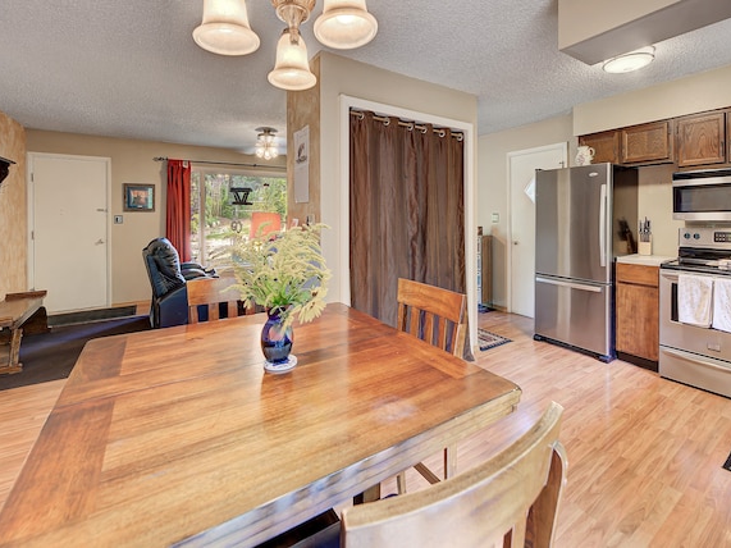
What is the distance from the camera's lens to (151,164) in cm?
562

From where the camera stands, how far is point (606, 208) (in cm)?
325

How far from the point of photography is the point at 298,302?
1141 millimetres

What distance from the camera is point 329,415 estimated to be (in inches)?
34.1

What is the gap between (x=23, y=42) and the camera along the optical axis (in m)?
2.62

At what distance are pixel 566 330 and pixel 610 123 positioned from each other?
2.05 metres

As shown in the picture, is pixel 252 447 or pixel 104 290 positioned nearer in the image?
pixel 252 447

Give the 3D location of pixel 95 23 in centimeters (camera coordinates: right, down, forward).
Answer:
(-169, -156, 236)

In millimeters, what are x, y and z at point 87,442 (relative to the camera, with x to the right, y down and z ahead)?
(-562, 341, 766)

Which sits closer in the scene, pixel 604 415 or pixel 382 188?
pixel 604 415

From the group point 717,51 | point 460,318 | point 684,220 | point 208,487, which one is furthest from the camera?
point 684,220

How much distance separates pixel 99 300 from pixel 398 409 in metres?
6.01

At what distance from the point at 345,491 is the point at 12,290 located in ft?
18.8

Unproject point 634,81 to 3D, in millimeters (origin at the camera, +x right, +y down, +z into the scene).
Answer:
(2341, -1677, 3269)

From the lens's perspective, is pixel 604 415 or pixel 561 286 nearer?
pixel 604 415

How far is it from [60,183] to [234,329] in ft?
17.4

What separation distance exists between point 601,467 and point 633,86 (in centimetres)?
329

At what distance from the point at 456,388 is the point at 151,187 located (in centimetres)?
600

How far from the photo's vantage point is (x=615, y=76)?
318 centimetres

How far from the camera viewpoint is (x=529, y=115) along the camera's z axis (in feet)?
14.1

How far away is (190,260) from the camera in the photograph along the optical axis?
5894 millimetres

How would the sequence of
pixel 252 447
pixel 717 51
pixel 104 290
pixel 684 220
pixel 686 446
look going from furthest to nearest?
pixel 104 290, pixel 684 220, pixel 717 51, pixel 686 446, pixel 252 447

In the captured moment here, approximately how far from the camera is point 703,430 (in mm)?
2212
